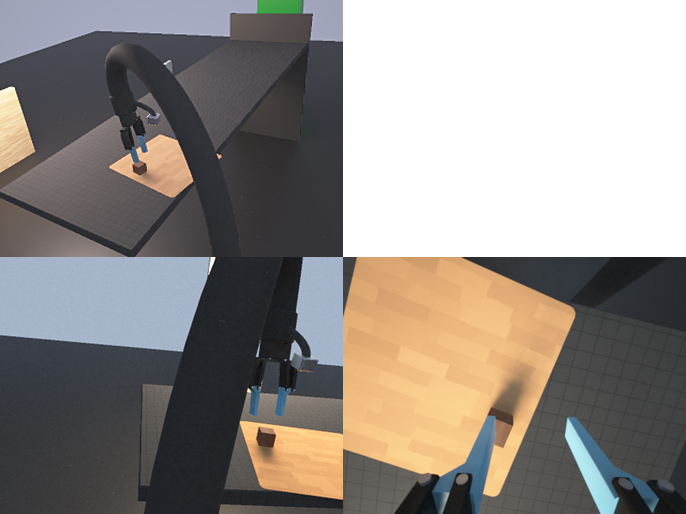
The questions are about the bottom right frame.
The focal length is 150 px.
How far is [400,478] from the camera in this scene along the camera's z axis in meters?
0.202

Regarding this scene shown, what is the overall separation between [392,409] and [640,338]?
1.073 feet

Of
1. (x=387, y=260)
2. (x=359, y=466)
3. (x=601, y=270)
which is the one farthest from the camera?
(x=601, y=270)

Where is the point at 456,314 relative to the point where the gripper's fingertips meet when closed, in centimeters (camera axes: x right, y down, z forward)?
(-8.1, -11.5, 6.2)

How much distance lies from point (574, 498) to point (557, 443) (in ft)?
0.298

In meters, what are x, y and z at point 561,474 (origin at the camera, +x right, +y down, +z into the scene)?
(0.067, 0.128, 0.207)

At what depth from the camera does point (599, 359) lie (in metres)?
0.185

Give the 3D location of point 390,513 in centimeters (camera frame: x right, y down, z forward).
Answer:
(-17.7, 18.4, 20.9)

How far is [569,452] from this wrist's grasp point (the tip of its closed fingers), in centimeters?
12.8

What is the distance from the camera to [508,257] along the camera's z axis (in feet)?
2.668

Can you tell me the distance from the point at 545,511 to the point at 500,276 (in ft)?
1.055

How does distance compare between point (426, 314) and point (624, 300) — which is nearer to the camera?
point (426, 314)

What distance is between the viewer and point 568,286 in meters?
0.843

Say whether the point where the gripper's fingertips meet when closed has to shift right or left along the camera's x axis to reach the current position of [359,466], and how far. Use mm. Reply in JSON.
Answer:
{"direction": "left", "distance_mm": 222}

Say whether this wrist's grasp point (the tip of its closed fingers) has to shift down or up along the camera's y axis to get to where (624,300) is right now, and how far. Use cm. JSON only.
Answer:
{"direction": "up", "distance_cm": 53.3}

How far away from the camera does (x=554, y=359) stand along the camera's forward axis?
0.601ft

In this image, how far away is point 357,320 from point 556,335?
0.772 feet

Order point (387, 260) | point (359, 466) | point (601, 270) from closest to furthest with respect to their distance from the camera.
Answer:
point (387, 260), point (359, 466), point (601, 270)

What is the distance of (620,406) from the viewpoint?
19.5 cm

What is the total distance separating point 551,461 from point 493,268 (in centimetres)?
99.3

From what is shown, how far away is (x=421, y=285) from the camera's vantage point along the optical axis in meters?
0.167

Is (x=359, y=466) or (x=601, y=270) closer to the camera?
(x=359, y=466)

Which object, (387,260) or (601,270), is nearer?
(387,260)

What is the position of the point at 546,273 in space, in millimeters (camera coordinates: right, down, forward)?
(178, -636, 830)

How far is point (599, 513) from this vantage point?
218 mm

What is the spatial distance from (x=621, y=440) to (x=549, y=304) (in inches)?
8.05

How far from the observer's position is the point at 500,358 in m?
0.181
